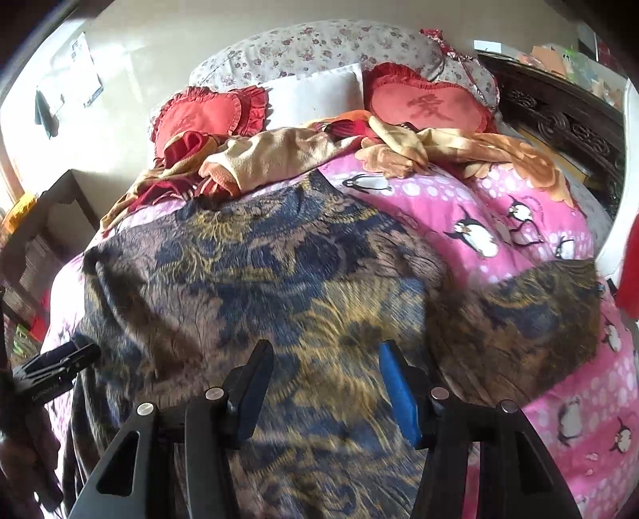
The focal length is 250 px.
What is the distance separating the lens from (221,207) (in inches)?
9.82

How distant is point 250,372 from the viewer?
88 mm

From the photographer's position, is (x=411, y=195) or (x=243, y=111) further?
(x=243, y=111)

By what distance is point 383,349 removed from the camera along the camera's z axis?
10.9 centimetres

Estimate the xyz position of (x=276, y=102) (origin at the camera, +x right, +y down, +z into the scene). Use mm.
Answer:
(-119, -477, 517)

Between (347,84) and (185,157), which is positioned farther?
(347,84)

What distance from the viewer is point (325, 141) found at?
29.6 cm

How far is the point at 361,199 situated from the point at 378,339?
118 millimetres

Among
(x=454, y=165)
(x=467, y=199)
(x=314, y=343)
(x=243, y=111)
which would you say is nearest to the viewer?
(x=314, y=343)

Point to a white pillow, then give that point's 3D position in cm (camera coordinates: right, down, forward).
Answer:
[315,95], at (-1.7, -49.4, 51.2)

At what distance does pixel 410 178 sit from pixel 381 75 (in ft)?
2.001

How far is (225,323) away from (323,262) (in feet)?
0.286

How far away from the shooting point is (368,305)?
0.521 feet

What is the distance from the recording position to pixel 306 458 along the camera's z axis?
0.129 meters

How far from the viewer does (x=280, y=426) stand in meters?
0.131

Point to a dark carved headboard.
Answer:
[559, 119]

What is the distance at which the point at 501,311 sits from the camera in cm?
13.7

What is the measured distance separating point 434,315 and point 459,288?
47 millimetres

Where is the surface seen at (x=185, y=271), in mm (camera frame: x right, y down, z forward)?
(-125, -10, 201)
